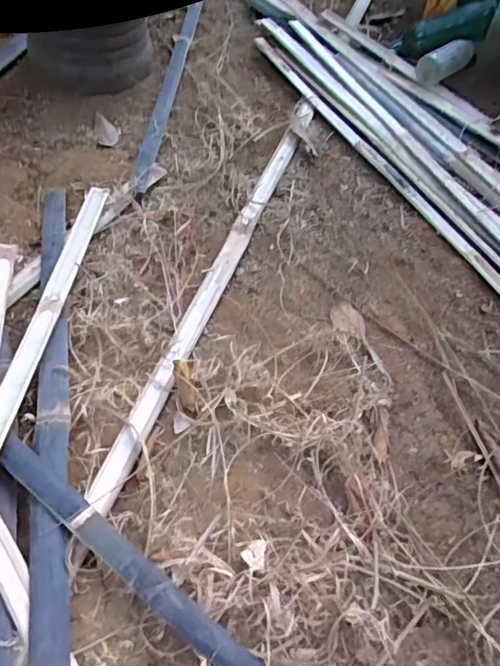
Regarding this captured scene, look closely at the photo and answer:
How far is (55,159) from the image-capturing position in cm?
91.5

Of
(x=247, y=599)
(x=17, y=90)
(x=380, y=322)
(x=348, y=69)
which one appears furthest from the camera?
(x=348, y=69)

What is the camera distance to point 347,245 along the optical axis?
860 millimetres

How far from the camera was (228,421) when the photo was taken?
644 millimetres

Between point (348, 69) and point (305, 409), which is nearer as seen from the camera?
point (305, 409)

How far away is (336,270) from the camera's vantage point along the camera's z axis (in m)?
0.826

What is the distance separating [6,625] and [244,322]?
1.488ft

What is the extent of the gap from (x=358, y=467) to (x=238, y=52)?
99.6 cm

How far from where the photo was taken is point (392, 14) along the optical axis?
1330 mm

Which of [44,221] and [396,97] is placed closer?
[44,221]

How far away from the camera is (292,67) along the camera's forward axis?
3.659ft

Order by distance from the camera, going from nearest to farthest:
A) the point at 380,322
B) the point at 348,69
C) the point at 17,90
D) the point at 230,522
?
1. the point at 230,522
2. the point at 380,322
3. the point at 17,90
4. the point at 348,69

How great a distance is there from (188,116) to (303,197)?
29.5 centimetres

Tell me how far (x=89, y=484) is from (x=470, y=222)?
75.5 cm

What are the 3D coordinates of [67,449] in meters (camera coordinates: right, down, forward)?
(-0.213, 0.135, 0.597)

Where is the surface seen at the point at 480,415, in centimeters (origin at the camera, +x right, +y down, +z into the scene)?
(31.4, 11.3, 69.8)

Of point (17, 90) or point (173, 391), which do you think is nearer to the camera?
point (173, 391)

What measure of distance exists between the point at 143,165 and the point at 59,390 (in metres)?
0.447

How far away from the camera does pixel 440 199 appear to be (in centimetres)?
93.2

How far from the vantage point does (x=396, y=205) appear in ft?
3.051

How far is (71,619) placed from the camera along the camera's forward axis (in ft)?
1.671

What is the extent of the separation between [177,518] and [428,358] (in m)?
0.419

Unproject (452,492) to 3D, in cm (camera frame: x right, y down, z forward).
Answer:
(25.1, 19.7, 63.5)
